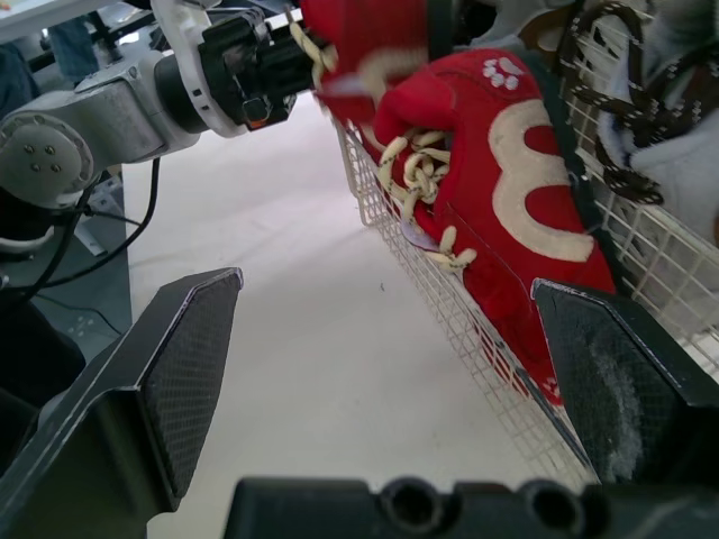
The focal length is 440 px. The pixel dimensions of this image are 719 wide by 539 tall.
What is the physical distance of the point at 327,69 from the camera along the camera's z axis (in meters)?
0.213

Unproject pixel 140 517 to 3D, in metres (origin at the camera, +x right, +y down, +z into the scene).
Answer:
(-0.033, 0.037, 0.064)

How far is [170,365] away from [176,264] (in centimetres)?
34.0

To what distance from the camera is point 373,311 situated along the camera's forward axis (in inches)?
12.32

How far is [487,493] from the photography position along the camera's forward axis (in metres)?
0.051

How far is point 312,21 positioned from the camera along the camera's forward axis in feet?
0.675

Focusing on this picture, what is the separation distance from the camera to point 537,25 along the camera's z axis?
8.73 inches

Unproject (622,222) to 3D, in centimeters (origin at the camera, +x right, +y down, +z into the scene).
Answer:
(9.9, -1.6, 16.2)

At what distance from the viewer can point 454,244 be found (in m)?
0.179

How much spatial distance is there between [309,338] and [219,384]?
0.731 ft

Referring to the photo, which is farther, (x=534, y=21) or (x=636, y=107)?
(x=534, y=21)

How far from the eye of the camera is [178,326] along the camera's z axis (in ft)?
0.227

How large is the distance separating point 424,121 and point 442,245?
50 mm

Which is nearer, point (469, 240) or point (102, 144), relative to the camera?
point (469, 240)

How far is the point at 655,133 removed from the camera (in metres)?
0.138

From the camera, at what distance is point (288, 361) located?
30.2 centimetres

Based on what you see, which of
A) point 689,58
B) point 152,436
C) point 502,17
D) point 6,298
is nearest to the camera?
point 152,436

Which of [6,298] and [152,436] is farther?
[6,298]

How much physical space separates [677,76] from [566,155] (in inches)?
1.60

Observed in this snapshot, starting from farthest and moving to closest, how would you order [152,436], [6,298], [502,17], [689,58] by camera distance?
[6,298]
[502,17]
[689,58]
[152,436]

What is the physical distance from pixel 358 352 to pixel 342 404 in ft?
0.123

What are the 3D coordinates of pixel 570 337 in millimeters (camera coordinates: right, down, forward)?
(42, 14, 87)
